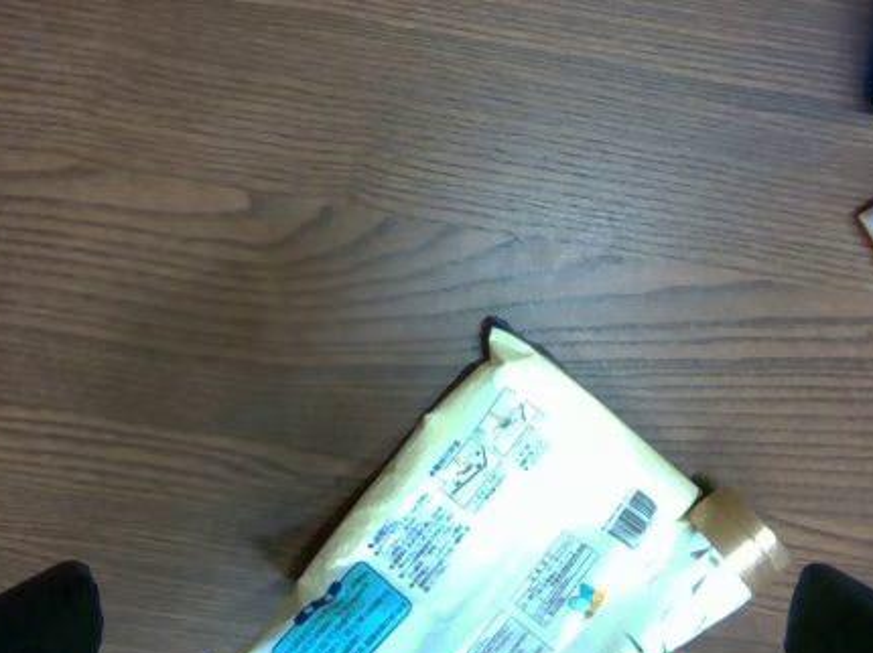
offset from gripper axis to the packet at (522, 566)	right by 42 mm, down by 147 mm
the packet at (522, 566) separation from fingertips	224 mm
